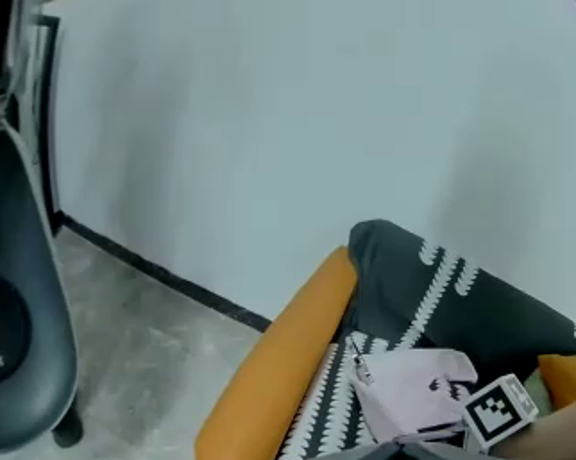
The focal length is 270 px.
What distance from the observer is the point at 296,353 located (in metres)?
0.418

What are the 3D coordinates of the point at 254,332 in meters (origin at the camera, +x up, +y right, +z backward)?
(-0.426, -0.159, -1.155)

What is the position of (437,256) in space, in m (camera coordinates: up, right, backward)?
(-0.057, 0.396, -0.658)

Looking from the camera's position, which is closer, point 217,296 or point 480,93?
point 480,93

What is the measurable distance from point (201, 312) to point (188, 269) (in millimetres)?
206

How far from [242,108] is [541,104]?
0.780 m

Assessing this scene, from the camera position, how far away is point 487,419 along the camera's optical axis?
188 mm

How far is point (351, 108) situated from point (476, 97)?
0.308m

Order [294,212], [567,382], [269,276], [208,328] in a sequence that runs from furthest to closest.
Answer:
[208,328] > [269,276] > [294,212] > [567,382]

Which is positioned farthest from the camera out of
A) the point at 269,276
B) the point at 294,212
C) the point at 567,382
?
the point at 269,276

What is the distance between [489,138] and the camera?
1.838ft

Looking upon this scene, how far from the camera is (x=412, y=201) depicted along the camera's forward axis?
2.266 ft

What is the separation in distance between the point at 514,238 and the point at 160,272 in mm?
1440

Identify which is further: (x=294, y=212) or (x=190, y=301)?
(x=190, y=301)

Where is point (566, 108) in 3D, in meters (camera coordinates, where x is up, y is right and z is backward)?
(0.369, 0.617, -0.443)

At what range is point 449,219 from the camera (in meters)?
0.652

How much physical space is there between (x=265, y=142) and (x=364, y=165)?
28.8 centimetres

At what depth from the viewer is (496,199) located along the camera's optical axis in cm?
58.1

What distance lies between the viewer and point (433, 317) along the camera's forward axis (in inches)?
25.42

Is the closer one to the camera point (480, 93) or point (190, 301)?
point (480, 93)

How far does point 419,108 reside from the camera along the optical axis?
0.624 meters

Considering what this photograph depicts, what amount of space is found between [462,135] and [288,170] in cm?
47.6

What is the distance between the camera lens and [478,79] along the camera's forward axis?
540 millimetres
